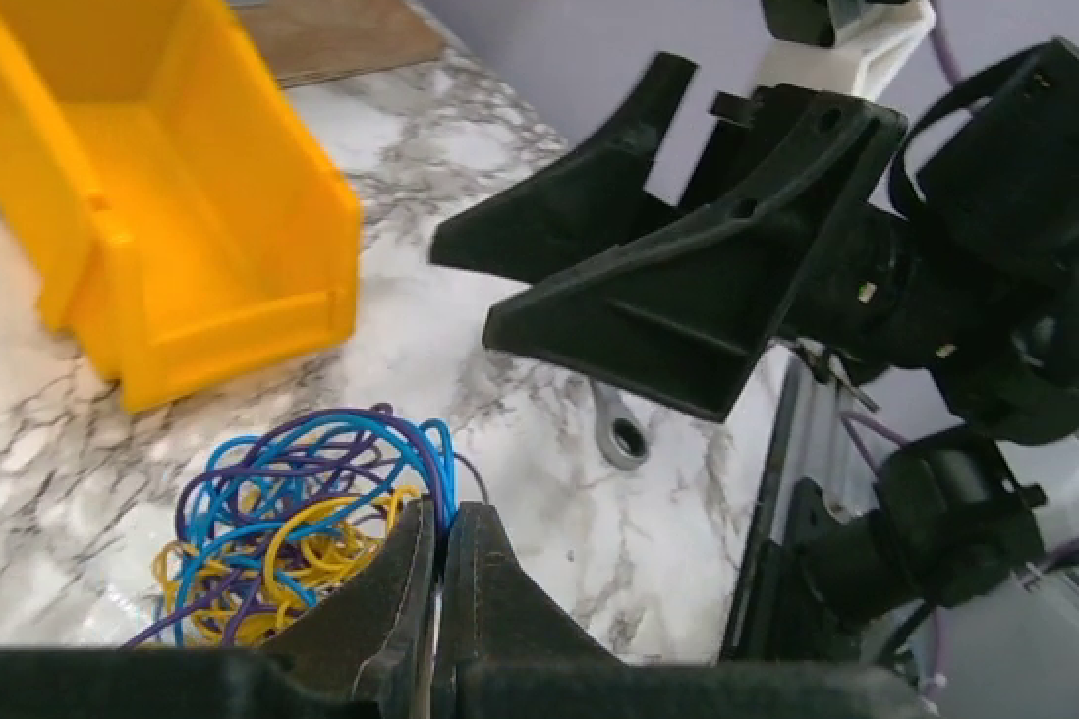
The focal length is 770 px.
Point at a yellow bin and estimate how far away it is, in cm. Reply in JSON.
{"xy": [109, 99], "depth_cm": 38.0}
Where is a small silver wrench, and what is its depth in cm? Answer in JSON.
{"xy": [620, 433], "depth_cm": 49.8}
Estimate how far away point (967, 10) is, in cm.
58.0
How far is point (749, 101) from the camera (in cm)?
27.7
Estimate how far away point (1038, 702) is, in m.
0.62
